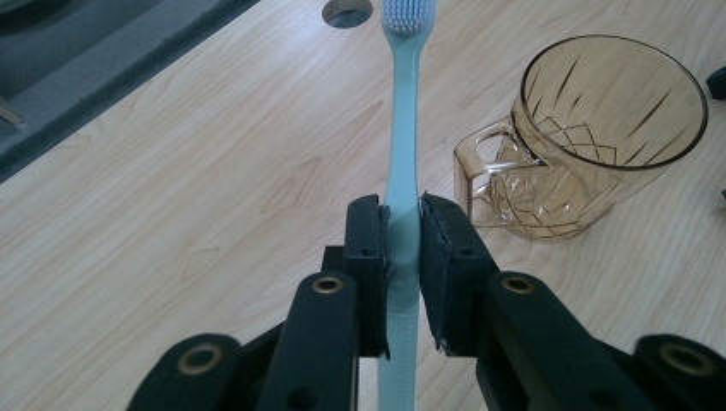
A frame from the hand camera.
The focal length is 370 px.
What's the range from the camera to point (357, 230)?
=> Approx. 8.6 cm
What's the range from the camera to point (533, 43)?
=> Approx. 31.5 cm
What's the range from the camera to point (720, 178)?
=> Approx. 24.8 cm
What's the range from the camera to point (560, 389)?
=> Approx. 4.9 cm
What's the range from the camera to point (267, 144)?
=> Approx. 29.7 cm
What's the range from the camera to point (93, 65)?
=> Approx. 121.8 cm
